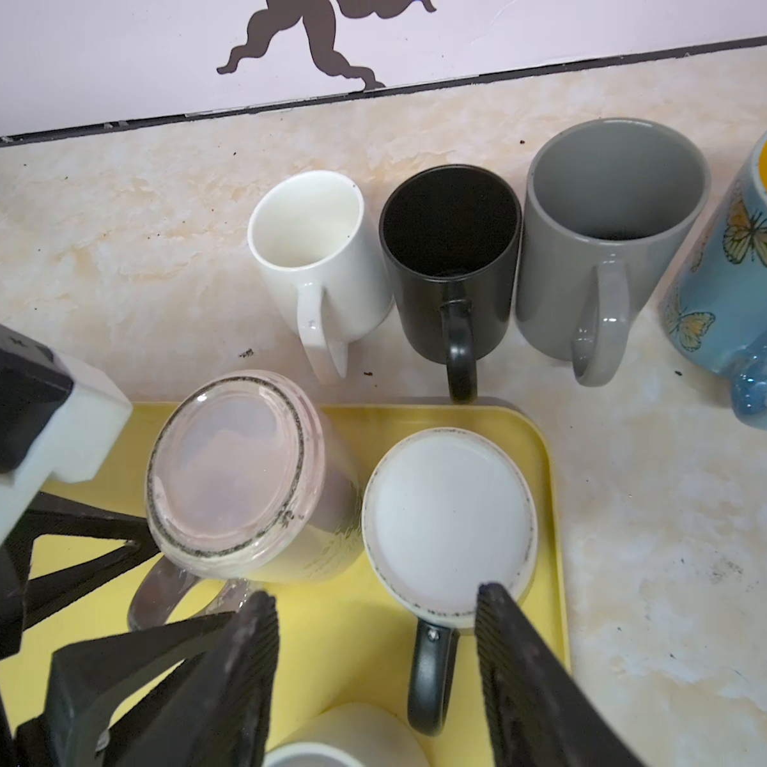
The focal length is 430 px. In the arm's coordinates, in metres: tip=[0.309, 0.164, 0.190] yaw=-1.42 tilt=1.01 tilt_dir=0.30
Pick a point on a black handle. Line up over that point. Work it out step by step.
Black handle: pixel (432, 678)
Where the gripper would land: (416, 616)
Offset right in the picture ≈ 0.000 m
Offset up in the picture ≈ -0.020 m
Picture right, in the arm's axes = (cos(yaw), sin(yaw)) = (cos(-1.42), sin(-1.42)) = (0.150, -0.989)
Picture up, in the arm's axes = (-sin(yaw), cos(yaw)) = (0.989, 0.150)
Move = offset right × picture right + offset up × picture up = 0.000 × (0.150, -0.989) + (-0.020) × (0.989, 0.150) = (-0.020, -0.003) m
Target = tip + move = (0.309, 0.164) + (-0.020, -0.003) = (0.289, 0.161) m
Length of the move = √((-0.020)² + (-0.003)²) = 0.02022 m
Lined up before the move (within 0.02 m)? 0.02022 ≥ 0.02, so no
